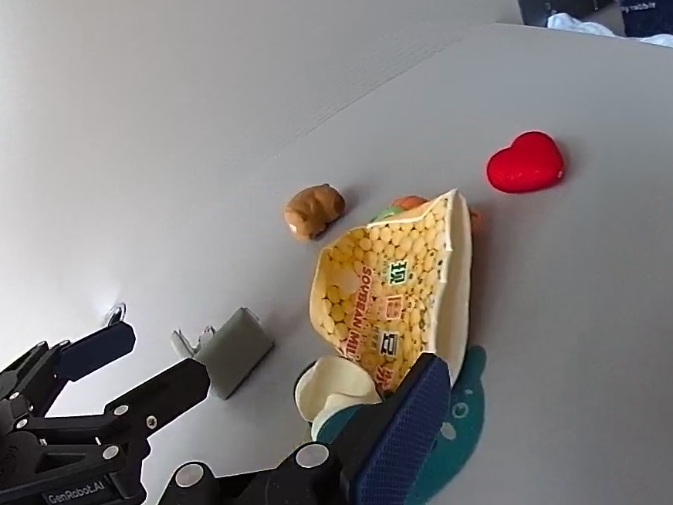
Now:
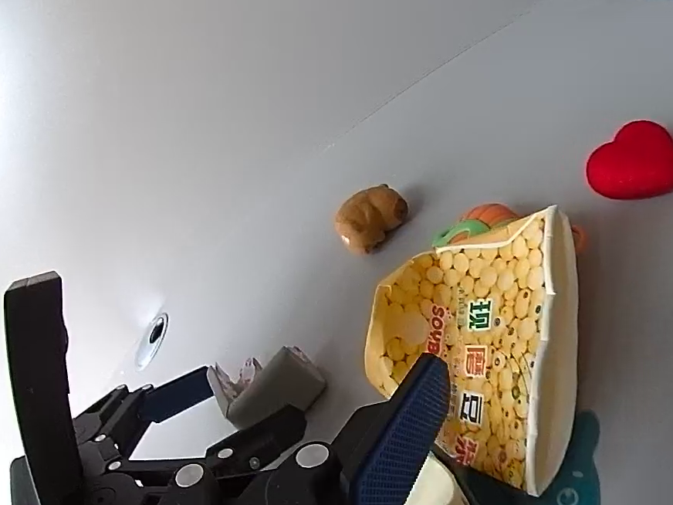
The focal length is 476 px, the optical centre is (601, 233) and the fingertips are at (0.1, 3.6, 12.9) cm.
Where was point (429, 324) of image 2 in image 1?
[360, 280]
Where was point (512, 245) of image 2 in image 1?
[423, 219]
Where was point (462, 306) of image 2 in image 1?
[385, 267]
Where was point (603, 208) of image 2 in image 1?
[497, 199]
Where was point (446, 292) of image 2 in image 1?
[373, 257]
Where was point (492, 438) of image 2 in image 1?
[404, 363]
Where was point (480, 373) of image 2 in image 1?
[397, 316]
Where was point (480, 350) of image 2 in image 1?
[397, 298]
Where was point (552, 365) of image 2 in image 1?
[449, 303]
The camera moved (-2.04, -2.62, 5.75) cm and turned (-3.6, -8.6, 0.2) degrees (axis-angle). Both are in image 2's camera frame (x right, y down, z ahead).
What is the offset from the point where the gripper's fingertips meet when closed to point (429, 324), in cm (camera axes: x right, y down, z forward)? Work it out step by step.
In image 1: (360, 280)
Lens distortion: noticeable, but triangulation still works here
With the camera's turn undone = (360, 280) rotated by (3.6, 8.6, -0.2) degrees = (445, 249)
Disparity in y = 249 - 324 = -75 px
Pixels from centre = 249 - 233 = 16 px
Depth = (focal length * move down - pixels from centre * move ahead) / disparity = (476 * (-2.62) - 16 * 5.75) / (-75) = (-1247.12 - 92) / (-75) = -1339.12 / (-75) = 17.9 cm
Right of the camera ~ -6.9 cm
Down from the camera ~ 3.6 cm
From the fingertips = (right, down, depth) - fingertips = (-6.9, 3.6, 17.9) - (0.1, 3.6, 12.9) = (-7.0, 0.0, 5.0) cm
Between the fingers? no
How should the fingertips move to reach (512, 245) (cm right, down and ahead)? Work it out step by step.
In image 1: (423, 219)
Lens distortion: small
With the camera's turn undone = (423, 219) rotated by (3.6, 8.6, -0.2) degrees = (500, 191)
Disparity in y = 191 - 245 = -54 px
Pixels from centre = 191 - 233 = -42 px
Depth = (focal length * move down - pixels from centre * move ahead) / disparity = (476 * (-2.62) - (-42) * 5.75) / (-54) = (-1247.12 - (-241.5)) / (-54) = -1005.62 / (-54) = 18.6 cm
Right of the camera = (x - centre x) * depth / focal length = (512 - 601) * 18.6 / 476 = -3.5 cm
Down from the camera = (y - centre y) * depth / focal length = (245 - 233) * 18.6 / 476 = 0.5 cm
From the fingertips = (right, down, depth) - fingertips = (-3.5, 0.5, 18.6) - (0.1, 3.6, 12.9) = (-3.6, -3.1, 5.7) cm
Between the fingers? no
